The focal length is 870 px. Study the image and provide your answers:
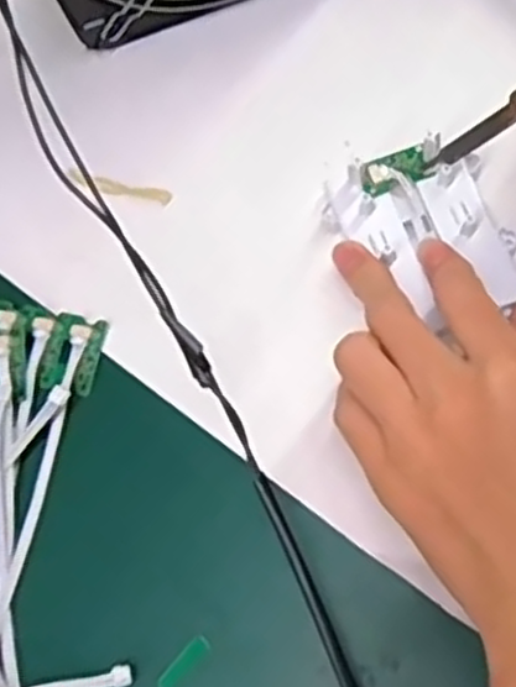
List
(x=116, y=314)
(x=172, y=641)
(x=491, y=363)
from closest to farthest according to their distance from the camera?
(x=491, y=363) < (x=172, y=641) < (x=116, y=314)

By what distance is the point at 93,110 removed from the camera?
39.9 centimetres

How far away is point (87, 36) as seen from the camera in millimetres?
404

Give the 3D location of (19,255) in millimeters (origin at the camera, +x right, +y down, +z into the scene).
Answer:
(-100, -39, 388)

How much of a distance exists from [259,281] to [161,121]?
94mm

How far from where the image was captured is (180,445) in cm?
35.2

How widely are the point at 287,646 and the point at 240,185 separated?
18.8 cm

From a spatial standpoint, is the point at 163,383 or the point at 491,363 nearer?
the point at 491,363

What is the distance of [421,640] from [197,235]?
7.25 inches

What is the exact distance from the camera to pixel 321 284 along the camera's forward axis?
14.22 inches

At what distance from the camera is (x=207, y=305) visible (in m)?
0.36

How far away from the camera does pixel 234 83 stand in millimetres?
401

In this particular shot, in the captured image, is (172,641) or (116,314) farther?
(116,314)

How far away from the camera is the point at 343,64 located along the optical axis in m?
0.39

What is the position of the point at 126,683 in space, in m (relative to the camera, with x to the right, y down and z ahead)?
(-0.043, 0.116, 0.321)

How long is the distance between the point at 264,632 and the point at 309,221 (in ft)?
0.54

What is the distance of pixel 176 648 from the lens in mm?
330

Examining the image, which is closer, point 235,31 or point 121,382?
point 121,382

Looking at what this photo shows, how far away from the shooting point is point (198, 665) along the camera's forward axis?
1.075ft

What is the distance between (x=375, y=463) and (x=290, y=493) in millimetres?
47

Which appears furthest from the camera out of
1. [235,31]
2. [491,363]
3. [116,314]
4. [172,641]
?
[235,31]

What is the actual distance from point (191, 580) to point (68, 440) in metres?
0.07

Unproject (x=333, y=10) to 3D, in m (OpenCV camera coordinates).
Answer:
(0.036, -0.160, 0.405)
